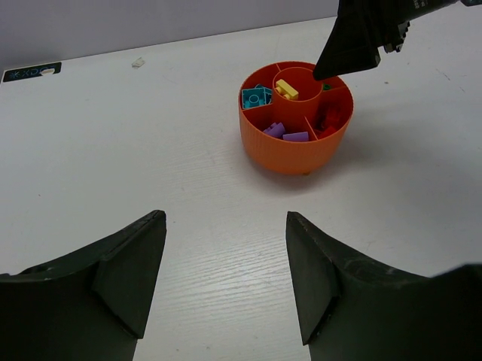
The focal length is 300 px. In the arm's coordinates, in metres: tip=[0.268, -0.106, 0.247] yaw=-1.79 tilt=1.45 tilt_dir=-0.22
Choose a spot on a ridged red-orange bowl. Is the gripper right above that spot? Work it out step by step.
Ridged red-orange bowl: pixel (294, 154)
Spot straight below the gripper: (233, 305)
Offset right in the image ≈ 0.075 m
Offset up in the image ≈ 0.164 m
Image right, in the arm's axes = (cos(yaw), sin(yaw)) = (cos(-1.79), sin(-1.79)) = (-0.217, -0.976)
Image up, in the arm's axes = (-sin(yaw), cos(yaw)) = (0.976, -0.217)
Move = offset right × image right + offset up × image up = 0.075 × (-0.217, -0.976) + 0.164 × (0.976, -0.217) = (0.144, -0.109) m
Target = tip + move = (0.268, -0.106) + (0.144, -0.109) = (0.412, -0.215) m
Distance to move = √(0.144² + (-0.109)²) = 0.181 m
Lined up (within 0.02 m)? 0.181 ≥ 0.02, so no
